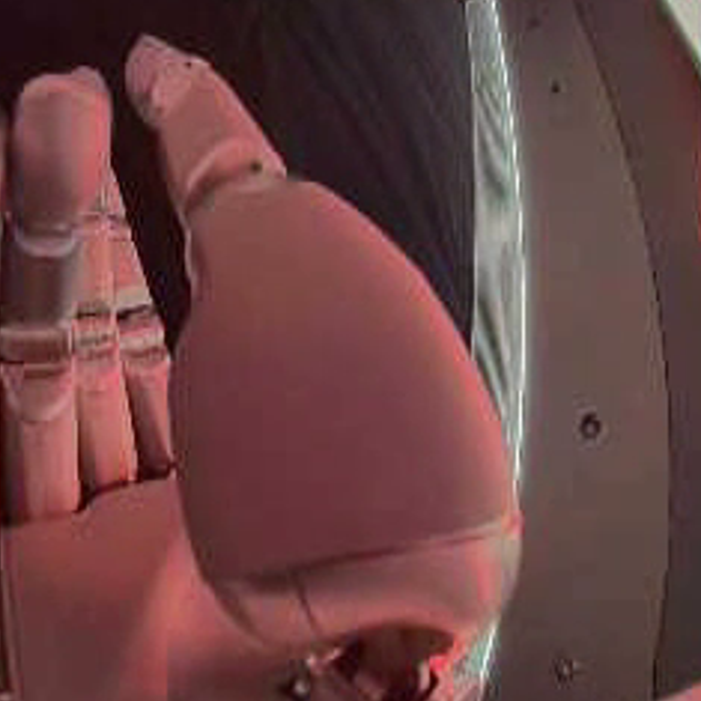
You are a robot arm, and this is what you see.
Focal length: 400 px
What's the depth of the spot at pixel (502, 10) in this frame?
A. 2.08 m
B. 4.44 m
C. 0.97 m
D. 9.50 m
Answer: A. 2.08 m
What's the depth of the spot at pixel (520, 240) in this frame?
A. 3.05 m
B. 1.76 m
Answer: B. 1.76 m
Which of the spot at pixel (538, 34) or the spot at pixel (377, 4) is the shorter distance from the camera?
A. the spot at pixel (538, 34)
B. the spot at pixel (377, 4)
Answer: B. the spot at pixel (377, 4)
